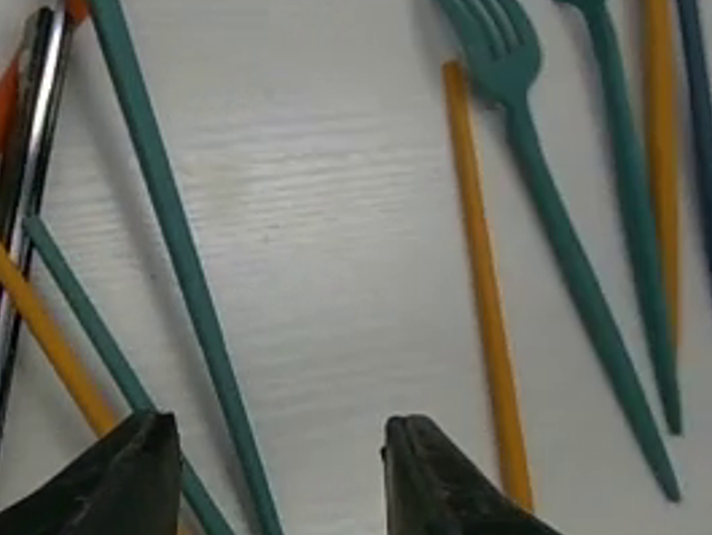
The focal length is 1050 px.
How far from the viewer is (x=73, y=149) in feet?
0.826

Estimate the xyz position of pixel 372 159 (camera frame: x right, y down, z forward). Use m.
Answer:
(0.004, -0.029, 0.286)

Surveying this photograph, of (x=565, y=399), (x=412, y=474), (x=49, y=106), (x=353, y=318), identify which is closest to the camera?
(x=412, y=474)

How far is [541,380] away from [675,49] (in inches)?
4.41

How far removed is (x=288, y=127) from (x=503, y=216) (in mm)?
68

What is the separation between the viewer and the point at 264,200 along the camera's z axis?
27.2 cm

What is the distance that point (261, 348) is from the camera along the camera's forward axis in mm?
268

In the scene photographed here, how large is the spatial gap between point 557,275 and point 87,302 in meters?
0.138

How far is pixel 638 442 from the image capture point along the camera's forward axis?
1.037 feet

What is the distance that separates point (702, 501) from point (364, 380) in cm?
12.2

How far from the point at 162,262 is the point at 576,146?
0.130m

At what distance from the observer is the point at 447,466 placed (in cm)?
11.6

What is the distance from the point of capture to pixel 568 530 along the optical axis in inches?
11.93

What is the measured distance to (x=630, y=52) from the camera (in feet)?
1.066

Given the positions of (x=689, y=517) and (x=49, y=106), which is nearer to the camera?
(x=49, y=106)

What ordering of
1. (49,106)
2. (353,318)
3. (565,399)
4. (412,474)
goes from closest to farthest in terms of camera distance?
(412,474) → (49,106) → (353,318) → (565,399)

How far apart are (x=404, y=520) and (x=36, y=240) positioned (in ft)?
0.465

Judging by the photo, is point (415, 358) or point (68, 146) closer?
point (68, 146)

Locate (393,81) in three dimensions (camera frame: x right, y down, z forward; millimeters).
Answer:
(10, -50, 291)

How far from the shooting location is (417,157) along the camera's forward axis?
29.2 cm

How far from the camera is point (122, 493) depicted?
10.8 cm

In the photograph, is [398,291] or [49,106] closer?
[49,106]

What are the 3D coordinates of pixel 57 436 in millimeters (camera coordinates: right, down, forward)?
(-70, 40, 244)
